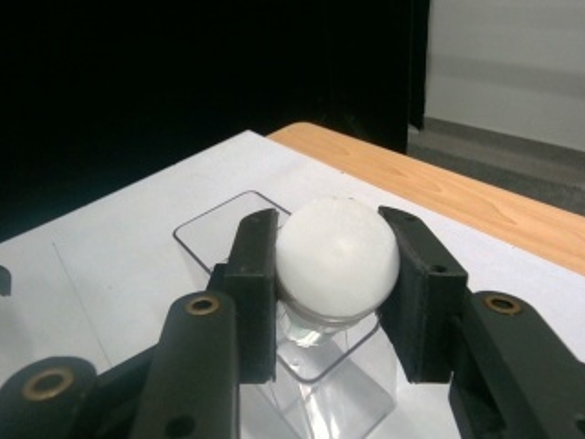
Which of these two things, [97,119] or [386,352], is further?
[97,119]

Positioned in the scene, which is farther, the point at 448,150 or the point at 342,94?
the point at 448,150

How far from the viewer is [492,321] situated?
0.07 meters

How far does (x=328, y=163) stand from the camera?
50.9 centimetres

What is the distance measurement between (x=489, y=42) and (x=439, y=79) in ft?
0.80

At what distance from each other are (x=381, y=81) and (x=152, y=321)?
1043mm

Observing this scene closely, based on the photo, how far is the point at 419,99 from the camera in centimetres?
170.3

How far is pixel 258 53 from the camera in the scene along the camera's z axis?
1.02 m

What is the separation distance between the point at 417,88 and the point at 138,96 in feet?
4.03

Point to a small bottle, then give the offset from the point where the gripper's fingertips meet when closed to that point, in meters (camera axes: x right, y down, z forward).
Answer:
[337, 255], offset (0.001, 0.001, -0.025)

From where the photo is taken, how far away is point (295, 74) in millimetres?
1140

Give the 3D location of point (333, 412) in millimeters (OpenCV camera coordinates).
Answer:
(19, 90, 186)

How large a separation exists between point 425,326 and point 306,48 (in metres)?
1.18

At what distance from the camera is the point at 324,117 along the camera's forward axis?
1.30 meters

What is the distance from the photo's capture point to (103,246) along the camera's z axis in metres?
0.41

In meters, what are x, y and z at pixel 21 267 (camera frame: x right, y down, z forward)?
(-0.277, 0.049, 0.403)

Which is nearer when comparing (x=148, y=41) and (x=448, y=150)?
(x=148, y=41)

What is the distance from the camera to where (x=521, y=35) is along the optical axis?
4.336ft
